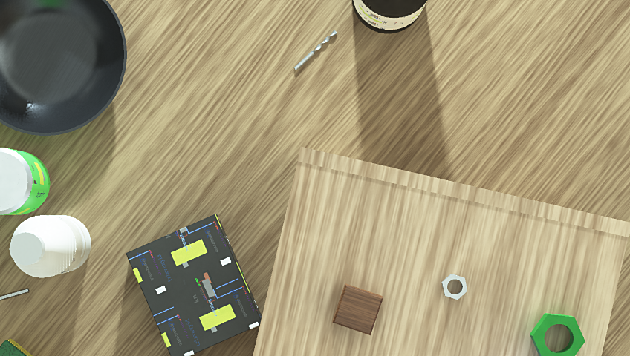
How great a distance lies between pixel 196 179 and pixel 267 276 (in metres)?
0.12

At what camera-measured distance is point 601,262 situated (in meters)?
1.49

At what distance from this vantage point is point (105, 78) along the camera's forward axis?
1.82 meters

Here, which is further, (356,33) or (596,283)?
(356,33)

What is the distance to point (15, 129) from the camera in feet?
5.90

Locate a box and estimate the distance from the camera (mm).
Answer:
(195, 287), 1786 mm

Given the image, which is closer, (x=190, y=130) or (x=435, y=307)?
(x=435, y=307)

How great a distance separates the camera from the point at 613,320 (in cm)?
183.3

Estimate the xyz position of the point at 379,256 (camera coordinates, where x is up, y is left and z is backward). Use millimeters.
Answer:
(-67, -54, -1487)

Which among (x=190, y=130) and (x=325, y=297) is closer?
(x=325, y=297)

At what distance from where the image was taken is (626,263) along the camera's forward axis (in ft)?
6.02

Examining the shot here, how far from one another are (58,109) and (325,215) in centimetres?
44.8

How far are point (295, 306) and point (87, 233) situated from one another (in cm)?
40.3

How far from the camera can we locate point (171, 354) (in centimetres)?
178.4

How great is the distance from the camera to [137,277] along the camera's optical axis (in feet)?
5.86

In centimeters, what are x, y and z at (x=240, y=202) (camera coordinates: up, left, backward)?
(-2.5, 7.8, -183.5)

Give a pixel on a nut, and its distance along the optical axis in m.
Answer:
[550,321], 1.466 m

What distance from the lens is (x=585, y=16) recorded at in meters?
1.84
